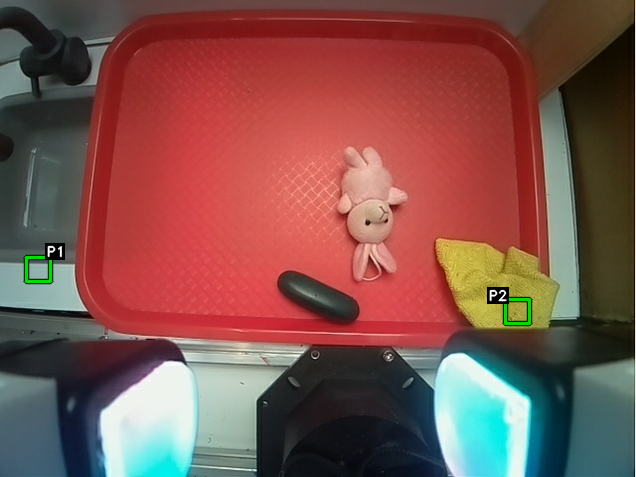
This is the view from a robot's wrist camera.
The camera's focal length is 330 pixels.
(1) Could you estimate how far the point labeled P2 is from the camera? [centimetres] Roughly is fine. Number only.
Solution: 28
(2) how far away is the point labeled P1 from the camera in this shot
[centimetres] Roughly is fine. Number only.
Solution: 33
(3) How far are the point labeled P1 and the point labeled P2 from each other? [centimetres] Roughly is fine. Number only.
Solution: 48
